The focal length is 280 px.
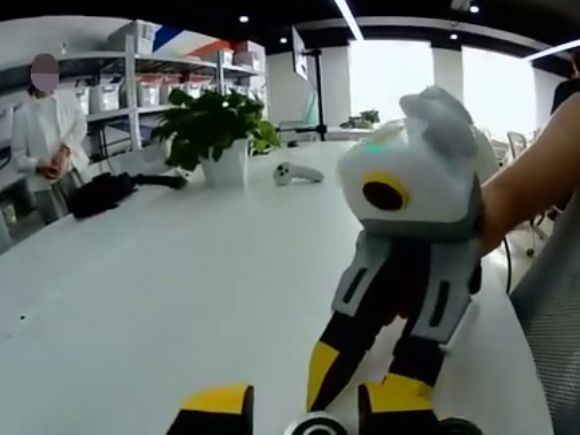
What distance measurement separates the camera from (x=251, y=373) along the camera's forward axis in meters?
0.186

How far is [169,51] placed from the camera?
3.089m

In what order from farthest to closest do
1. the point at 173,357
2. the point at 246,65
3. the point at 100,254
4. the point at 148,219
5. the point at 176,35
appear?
the point at 246,65 → the point at 176,35 → the point at 148,219 → the point at 100,254 → the point at 173,357

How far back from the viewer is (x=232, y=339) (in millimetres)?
224

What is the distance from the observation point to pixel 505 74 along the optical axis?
3.907 metres

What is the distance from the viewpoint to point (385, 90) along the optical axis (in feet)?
16.209

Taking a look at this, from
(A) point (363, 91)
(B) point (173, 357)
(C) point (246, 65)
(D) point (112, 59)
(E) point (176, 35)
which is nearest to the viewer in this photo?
(B) point (173, 357)

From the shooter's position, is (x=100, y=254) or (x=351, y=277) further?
(x=100, y=254)

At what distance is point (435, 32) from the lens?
408.0 centimetres

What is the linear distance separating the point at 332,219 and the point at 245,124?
41.5cm

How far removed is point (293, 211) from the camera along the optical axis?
0.527 meters

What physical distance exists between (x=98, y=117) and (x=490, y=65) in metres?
6.263

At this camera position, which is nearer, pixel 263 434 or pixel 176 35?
pixel 263 434

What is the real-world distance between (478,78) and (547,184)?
19.604ft

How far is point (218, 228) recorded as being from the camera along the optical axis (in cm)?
47.6

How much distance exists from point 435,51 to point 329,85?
7.564ft

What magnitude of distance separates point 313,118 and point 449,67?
14.290 feet

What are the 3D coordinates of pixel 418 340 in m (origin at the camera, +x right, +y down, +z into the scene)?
(0.066, 0.063, 0.126)

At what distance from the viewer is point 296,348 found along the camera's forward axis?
0.683 ft

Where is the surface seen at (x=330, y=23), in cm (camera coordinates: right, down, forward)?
(63.0, -355.9, 422.8)

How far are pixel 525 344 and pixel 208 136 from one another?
761 millimetres

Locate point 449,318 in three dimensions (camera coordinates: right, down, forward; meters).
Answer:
(0.082, 0.051, 0.123)

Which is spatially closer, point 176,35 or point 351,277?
point 351,277
